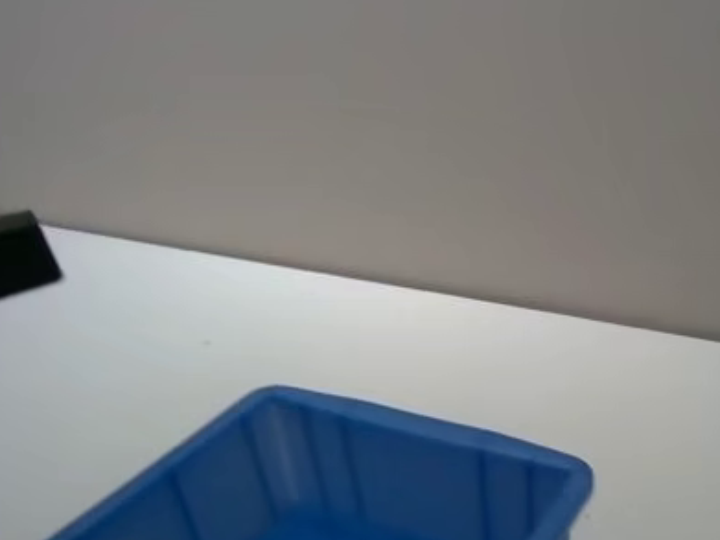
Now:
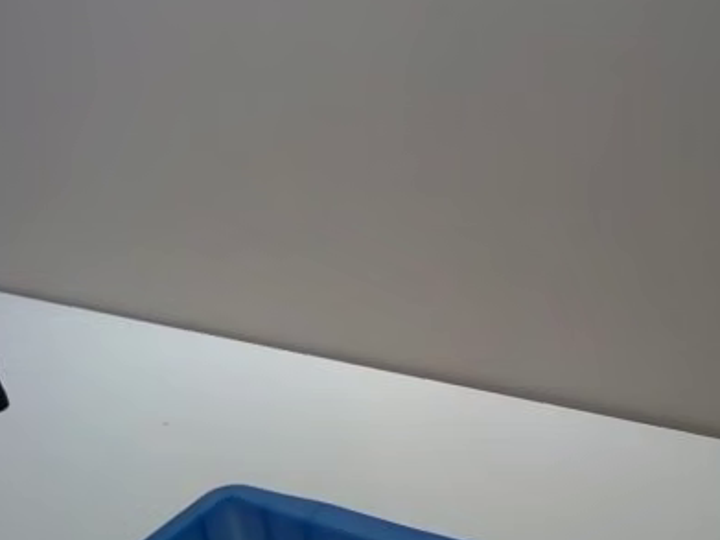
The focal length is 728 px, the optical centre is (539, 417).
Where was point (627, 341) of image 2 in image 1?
[655, 249]
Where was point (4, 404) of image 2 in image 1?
[57, 275]
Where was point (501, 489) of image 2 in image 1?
[532, 395]
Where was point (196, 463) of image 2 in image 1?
[238, 376]
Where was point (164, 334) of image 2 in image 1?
[202, 258]
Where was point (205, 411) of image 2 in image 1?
[244, 329]
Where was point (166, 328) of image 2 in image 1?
[204, 253]
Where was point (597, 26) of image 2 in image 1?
out of view
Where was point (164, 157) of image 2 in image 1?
[193, 77]
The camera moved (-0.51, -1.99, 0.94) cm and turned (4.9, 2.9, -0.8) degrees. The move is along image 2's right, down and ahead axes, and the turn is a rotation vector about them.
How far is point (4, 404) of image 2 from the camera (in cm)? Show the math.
Match in image 1: (57, 275)
Lens distortion: small
Without the rotation = (57, 275) rotated by (-4.9, -2.9, 0.8) degrees = (11, 328)
Parallax in y = 328 − 404 = -76 px
Pixels from centre = 328 − 417 = -89 px
Depth = (focal length × move down − pixels from centre × move ahead) / parallax = (728 × (-1.99) − (-89) × 0.94) / (-76) = (-1448.72 − (-83.66)) / (-76) = -1365.06 / (-76) = 18.0 cm
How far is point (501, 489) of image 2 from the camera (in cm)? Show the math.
Match in image 1: (532, 395)
Lens distortion: small
Without the rotation = (532, 395) rotated by (-4.9, -2.9, 0.8) degrees = (495, 457)
Parallax in y = 457 − 489 = -32 px
Pixels from centre = 457 − 417 = 40 px
Depth = (focal length × move down − pixels from centre × move ahead) / parallax = (728 × (-1.99) − 40 × 0.94) / (-32) = (-1448.72 − 37.6) / (-32) = -1486.32 / (-32) = 46.4 cm
